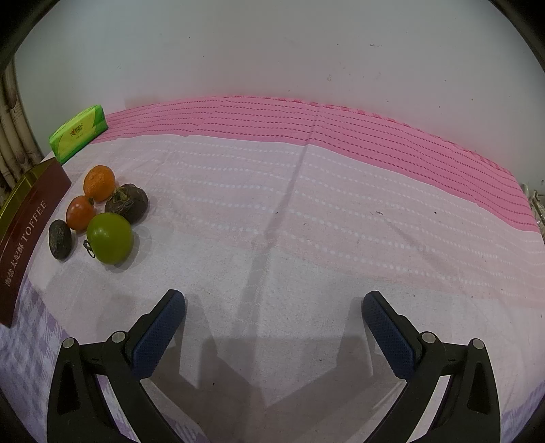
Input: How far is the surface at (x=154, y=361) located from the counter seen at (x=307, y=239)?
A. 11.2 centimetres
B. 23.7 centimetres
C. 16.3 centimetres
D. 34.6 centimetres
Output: A. 11.2 centimetres
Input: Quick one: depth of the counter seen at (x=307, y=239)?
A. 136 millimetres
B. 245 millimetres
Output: A. 136 millimetres
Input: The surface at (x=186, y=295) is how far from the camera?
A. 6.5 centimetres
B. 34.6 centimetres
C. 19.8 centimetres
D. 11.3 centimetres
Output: D. 11.3 centimetres
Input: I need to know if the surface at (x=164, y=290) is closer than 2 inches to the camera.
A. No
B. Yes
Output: A. No
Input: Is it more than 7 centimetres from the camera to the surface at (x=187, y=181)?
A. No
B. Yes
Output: B. Yes
